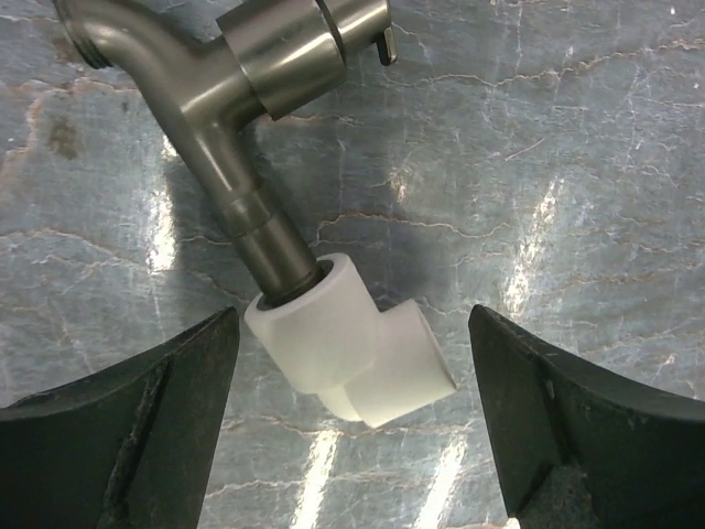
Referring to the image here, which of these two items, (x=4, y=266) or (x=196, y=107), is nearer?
(x=196, y=107)

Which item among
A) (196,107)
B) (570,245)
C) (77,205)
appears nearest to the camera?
(196,107)

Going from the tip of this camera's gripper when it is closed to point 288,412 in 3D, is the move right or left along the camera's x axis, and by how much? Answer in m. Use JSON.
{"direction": "left", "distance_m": 0.027}

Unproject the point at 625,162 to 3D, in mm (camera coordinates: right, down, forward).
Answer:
(102, -40, 164)

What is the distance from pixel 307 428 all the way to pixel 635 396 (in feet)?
0.416

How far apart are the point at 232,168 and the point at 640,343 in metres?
0.191

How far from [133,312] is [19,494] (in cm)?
10.0

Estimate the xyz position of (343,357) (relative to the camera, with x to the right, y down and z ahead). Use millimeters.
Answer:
(-5, 27, 128)

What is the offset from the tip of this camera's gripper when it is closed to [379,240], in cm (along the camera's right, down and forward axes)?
(0.9, -2.8, 0.7)

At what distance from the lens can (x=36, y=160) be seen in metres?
0.128

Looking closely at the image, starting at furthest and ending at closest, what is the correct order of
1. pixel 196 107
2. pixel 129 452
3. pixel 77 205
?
pixel 77 205
pixel 196 107
pixel 129 452

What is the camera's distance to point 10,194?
0.129 meters

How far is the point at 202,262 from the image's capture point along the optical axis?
147 millimetres

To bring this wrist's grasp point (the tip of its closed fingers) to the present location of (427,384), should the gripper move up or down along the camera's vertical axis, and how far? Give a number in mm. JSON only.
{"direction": "down", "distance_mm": 19}

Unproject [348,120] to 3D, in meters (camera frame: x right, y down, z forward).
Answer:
(-0.003, -0.047, 0.141)

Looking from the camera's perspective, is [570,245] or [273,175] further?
[570,245]

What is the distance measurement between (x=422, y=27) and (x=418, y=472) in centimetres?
17.9

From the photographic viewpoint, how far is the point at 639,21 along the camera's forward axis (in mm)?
148

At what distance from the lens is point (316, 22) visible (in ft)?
0.337

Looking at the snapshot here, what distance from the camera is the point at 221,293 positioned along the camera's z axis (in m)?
0.151

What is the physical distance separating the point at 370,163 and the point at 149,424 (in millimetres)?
101

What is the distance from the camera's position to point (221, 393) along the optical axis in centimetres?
13.6

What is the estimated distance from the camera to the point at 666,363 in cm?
20.2

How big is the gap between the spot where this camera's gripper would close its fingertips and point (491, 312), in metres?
0.051

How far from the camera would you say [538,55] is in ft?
0.476

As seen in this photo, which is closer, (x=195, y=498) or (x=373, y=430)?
(x=195, y=498)

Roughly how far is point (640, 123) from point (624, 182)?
22mm
